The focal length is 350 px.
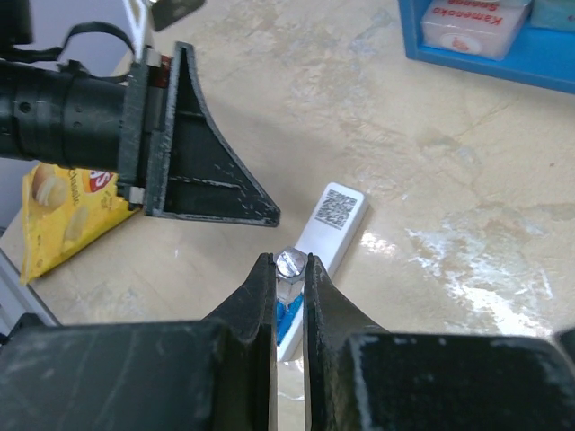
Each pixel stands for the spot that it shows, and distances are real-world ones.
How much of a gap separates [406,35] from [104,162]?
0.261 meters

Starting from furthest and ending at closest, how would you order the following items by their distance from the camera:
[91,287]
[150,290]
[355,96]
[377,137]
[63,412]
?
1. [91,287]
2. [150,290]
3. [355,96]
4. [377,137]
5. [63,412]

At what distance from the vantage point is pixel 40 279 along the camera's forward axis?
16.89 inches

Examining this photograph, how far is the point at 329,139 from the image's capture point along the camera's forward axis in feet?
1.096

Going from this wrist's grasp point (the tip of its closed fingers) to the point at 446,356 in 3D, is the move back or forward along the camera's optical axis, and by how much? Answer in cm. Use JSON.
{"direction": "back", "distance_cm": 11.6}

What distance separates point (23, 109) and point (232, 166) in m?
0.117

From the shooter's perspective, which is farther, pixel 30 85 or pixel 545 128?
pixel 545 128

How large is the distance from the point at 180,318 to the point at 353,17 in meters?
0.353

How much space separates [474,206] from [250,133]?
0.746 feet

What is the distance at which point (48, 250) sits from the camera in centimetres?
42.0

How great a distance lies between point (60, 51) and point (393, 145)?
0.246 meters

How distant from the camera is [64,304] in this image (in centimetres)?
40.0

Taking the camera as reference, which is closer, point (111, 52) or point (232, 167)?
point (232, 167)

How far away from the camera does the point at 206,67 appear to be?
432mm

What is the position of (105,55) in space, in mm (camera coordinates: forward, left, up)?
(507, 275, 241)

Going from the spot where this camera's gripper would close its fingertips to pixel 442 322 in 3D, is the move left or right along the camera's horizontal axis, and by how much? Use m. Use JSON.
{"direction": "right", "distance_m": 0.107}

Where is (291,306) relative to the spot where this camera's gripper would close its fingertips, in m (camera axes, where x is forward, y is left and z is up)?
(0.128, 0.001, -0.049)

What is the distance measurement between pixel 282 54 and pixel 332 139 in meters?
0.133

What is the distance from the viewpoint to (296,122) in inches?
13.96

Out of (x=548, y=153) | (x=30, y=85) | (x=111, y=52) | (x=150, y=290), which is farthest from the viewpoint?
(x=111, y=52)

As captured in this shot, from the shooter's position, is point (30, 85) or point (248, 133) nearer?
point (30, 85)

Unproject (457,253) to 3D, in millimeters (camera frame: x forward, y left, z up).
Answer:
(262, -121, -24)

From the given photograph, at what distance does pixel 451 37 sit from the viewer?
283 mm

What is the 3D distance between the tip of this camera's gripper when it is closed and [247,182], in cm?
9.9

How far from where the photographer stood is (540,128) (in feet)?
0.873

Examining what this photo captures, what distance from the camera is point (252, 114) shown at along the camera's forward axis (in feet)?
1.249

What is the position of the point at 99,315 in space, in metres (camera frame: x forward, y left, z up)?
(0.376, 0.210, -0.102)
